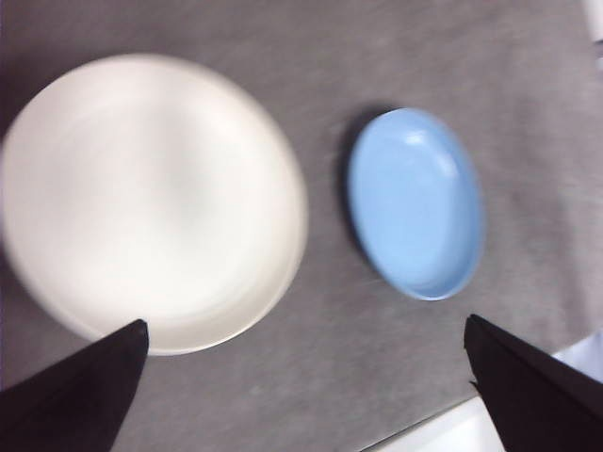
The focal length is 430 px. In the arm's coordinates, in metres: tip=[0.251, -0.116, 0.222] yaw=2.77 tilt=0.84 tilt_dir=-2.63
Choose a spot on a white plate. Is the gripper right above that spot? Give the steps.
White plate: at (152, 198)
Where the gripper would land: (134, 335)
Error right in the image ≈ 0.002 m
Error up in the image ≈ 0.094 m
Image right, in the arm's axes = (cos(yaw), sin(yaw)) = (cos(2.77), sin(2.77)) = (-0.932, 0.363)
Image up, in the arm's axes = (-sin(yaw), cos(yaw)) = (-0.363, -0.932)
Move = error right · image right + error up · image up = 0.002 · (-0.932, 0.363) + 0.094 · (-0.363, -0.932) = (-0.036, -0.087) m
Target = tip + move = (0.251, -0.116) + (-0.036, -0.087) = (0.215, -0.203) m
Distance to move = √((-0.036)² + (-0.087)²) = 0.094 m
Lined up (within 0.02 m)? 0.094 ≥ 0.02, so no
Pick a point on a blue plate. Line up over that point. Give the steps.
Blue plate: at (416, 201)
Where the gripper would land: (134, 335)
Error right in the image ≈ 0.278 m
Error up in the image ≈ 0.140 m
Image right, in the arm's axes = (cos(yaw), sin(yaw)) = (cos(2.77), sin(2.77)) = (-0.932, 0.363)
Image up, in the arm's axes = (-sin(yaw), cos(yaw)) = (-0.363, -0.932)
Move = error right · image right + error up · image up = 0.278 · (-0.932, 0.363) + 0.140 · (-0.363, -0.932) = (-0.310, -0.030) m
Target = tip + move = (0.251, -0.116) + (-0.310, -0.030) = (-0.059, -0.146) m
Distance to move = √((-0.310)² + (-0.030)²) = 0.311 m
Lined up before the move (within 0.02 m)? 0.311 ≥ 0.02, so no
